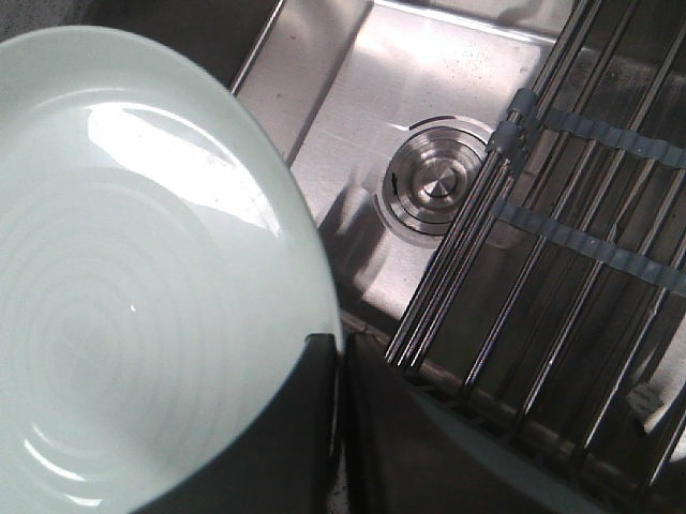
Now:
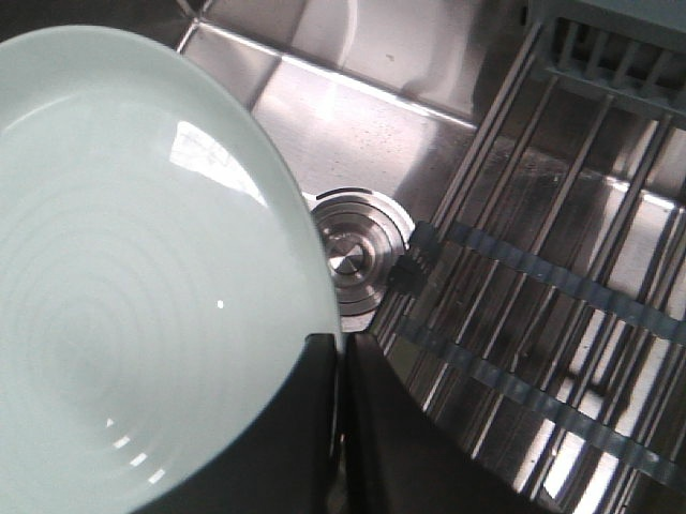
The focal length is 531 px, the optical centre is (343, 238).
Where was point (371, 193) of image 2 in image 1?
[462, 119]
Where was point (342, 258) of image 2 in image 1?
[435, 182]
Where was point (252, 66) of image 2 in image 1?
[346, 12]
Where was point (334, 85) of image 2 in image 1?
[427, 20]
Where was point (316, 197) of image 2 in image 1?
[409, 128]
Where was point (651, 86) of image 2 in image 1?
out of view
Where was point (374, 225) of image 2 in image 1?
[466, 149]
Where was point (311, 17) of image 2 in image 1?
out of view
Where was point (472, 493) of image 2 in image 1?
on the gripper
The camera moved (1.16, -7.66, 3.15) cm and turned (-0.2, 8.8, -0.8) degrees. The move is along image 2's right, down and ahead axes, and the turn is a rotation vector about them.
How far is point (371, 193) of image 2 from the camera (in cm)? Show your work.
Match in image 1: (462, 119)
Lens distortion: small
Corrected for the turn = (462, 119) rotated by (0.2, -8.8, 0.8) degrees = (380, 121)
Disparity in y = 121 - 193 = -72 px
Pixels from centre = 121 - 238 = -117 px
Depth = (focal length × move down - pixels from centre × move ahead) / disparity = (531 × (-7.66) - (-117) × 3.15) / (-72) = (-4067.46 - (-368.55)) / (-72) = -3698.91 / (-72) = 51.4 cm
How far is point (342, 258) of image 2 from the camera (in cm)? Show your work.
Match in image 1: (435, 182)
Lens distortion: small
Corrected for the turn = (435, 182) rotated by (0.2, -8.8, 0.8) degrees = (353, 182)
Disparity in y = 182 - 258 = -76 px
Pixels from centre = 182 - 238 = -56 px
Depth = (focal length × move down - pixels from centre × move ahead) / disparity = (531 × (-7.66) - (-56) × 3.15) / (-76) = (-4067.46 - (-176.4)) / (-76) = -3891.06 / (-76) = 51.2 cm
